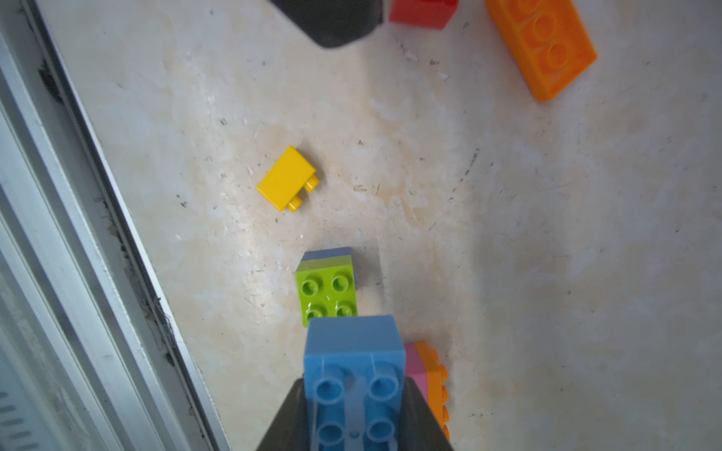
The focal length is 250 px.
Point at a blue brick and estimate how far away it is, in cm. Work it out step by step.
Location: (354, 356)
Endpoints: (304, 383), (403, 383)
Size in the image = 403 - 304 = 99 px
True size ≈ 3.0 cm
Distance = focal length × true size / size in the image = 250 × 3.0 / 99 = 7.6 cm
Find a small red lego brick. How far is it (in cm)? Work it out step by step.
Location: (425, 17)
Endpoints: (390, 14), (453, 14)
Size in the image = 453 - 390 = 63 px
True size ≈ 3.2 cm
Distance = focal length × true size / size in the image = 250 × 3.2 / 63 = 12.7 cm
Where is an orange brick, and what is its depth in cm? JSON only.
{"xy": [542, 30], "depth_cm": 14.0}
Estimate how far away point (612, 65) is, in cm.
15.5
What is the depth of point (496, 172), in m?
0.165
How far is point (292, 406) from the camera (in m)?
0.077
